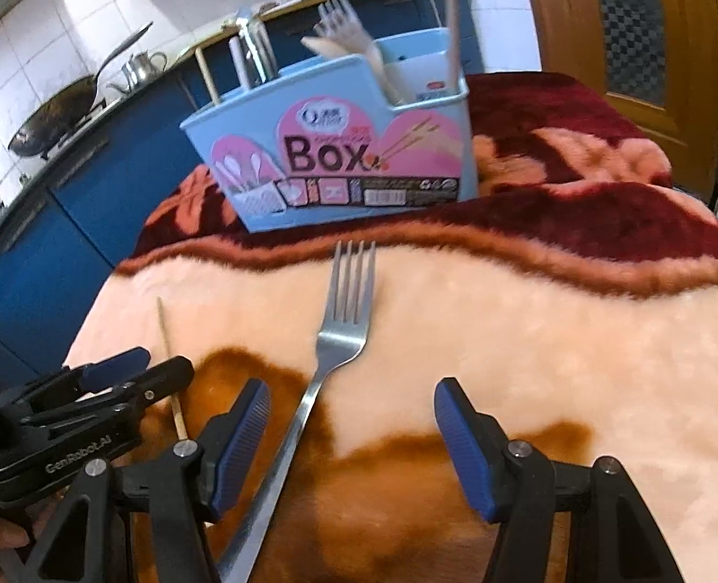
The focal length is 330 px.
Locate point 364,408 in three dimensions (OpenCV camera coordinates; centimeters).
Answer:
(0.3, 4.9, 13.2)

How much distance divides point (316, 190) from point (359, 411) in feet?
0.475

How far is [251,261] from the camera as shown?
22.5cm

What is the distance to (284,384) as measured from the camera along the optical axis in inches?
6.02

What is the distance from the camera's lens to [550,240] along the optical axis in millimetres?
156

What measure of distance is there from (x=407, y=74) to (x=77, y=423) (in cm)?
27.1

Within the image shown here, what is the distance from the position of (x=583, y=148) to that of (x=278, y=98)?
22.8 centimetres

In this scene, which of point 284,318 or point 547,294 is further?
point 284,318

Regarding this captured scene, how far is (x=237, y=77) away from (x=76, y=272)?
59.2 cm

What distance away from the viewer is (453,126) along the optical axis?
166 millimetres

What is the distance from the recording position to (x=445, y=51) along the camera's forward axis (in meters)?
0.172

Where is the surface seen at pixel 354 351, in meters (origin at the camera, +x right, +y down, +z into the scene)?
(-0.002, 0.028, 0.151)

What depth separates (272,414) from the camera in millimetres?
144

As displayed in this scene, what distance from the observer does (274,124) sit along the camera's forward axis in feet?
0.580

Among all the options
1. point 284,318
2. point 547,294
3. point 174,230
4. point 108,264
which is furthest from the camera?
point 108,264

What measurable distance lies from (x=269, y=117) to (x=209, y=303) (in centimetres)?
12.9

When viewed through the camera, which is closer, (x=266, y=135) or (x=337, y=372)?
(x=337, y=372)

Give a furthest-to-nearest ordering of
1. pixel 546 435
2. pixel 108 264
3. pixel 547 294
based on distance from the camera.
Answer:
pixel 108 264 > pixel 547 294 > pixel 546 435

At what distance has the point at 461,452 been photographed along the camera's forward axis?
0.274ft

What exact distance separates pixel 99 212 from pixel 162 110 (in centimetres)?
26.6

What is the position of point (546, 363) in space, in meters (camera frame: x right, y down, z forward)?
(0.077, 0.029, 0.118)

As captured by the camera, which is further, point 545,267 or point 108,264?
point 108,264

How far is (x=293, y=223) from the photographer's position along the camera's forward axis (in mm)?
240
